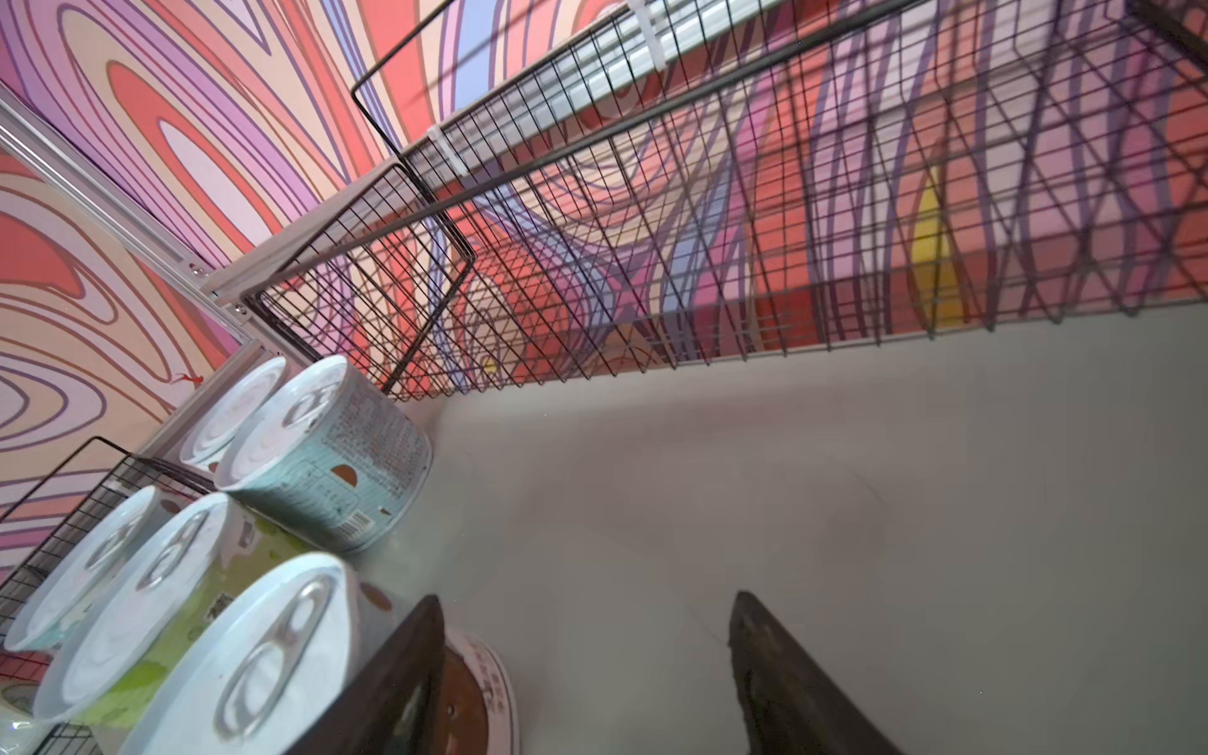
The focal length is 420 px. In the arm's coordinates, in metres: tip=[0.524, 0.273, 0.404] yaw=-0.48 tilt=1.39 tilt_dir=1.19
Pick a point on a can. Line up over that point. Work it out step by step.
Can: pixel (324, 462)
Going straight down, the gripper lands at: (641, 676)
Offset right in the picture ~ -0.117 m
Offset up in the picture ~ 0.081 m
Picture right, in the arm's axes = (cos(yaw), sin(yaw)) = (cos(-0.48), sin(-0.48)) = (0.887, -0.462)
Picture up, in the arm's axes = (-sin(yaw), cos(yaw)) = (0.462, 0.887)
Move = offset right * picture right + offset up * picture up = -0.117 * (0.887, -0.462) + 0.081 * (0.462, 0.887) = (-0.066, 0.126) m
Goal = tip + move = (0.524, 0.273) + (-0.066, 0.126) = (0.458, 0.399) m
Distance to move = sqrt((-0.066)**2 + 0.126**2) = 0.142 m
Lined up before the move (within 0.02 m)? 0.142 >= 0.02, so no
